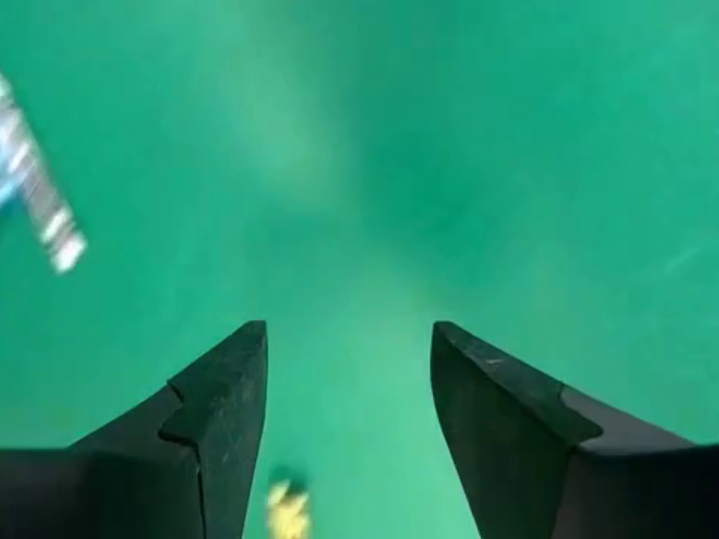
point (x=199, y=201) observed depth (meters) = 0.212
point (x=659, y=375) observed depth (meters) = 0.218
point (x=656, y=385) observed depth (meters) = 0.219
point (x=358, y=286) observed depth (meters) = 0.216
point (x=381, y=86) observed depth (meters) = 0.199
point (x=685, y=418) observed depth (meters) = 0.221
